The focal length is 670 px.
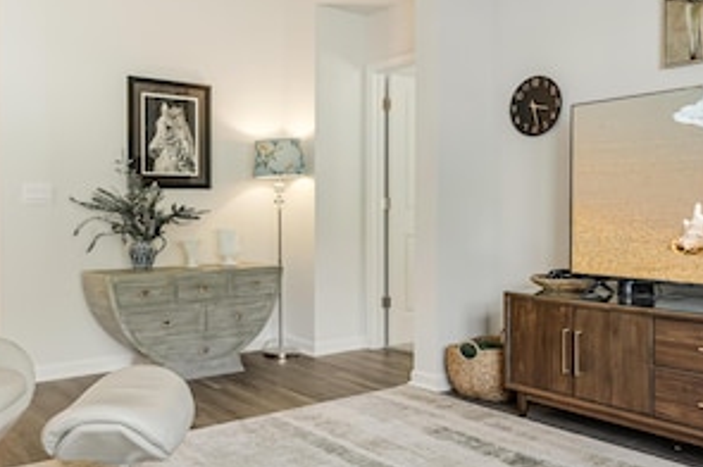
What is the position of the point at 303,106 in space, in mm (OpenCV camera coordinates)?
(-367, -944, 4902)

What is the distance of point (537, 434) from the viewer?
3.16m

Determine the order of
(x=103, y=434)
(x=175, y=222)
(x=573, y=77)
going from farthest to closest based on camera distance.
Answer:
(x=175, y=222)
(x=573, y=77)
(x=103, y=434)

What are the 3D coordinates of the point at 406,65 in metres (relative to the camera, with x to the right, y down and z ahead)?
(0.39, -1.24, 4.91)

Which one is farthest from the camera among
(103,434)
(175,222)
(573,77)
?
(175,222)

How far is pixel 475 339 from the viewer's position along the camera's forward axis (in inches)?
153

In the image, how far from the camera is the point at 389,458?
2793 millimetres

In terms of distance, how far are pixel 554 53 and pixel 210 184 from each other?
2400 millimetres

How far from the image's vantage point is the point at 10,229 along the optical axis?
3827 millimetres

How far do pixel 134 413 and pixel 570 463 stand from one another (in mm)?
1837

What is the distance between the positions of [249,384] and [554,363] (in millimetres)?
1762

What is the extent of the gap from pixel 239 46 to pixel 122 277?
1.99 metres

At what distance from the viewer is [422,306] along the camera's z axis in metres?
3.96

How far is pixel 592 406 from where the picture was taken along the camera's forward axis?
10.4 feet

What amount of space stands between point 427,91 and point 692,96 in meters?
1.39

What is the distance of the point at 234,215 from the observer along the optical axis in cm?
483

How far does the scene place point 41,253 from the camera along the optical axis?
396cm

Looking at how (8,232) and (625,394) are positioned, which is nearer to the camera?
(625,394)

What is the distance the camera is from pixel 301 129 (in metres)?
4.92

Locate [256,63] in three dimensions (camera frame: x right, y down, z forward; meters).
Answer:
(-0.73, -1.27, 4.93)

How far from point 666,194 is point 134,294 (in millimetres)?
2852

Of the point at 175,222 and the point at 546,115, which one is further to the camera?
the point at 175,222

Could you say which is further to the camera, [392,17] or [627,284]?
[392,17]
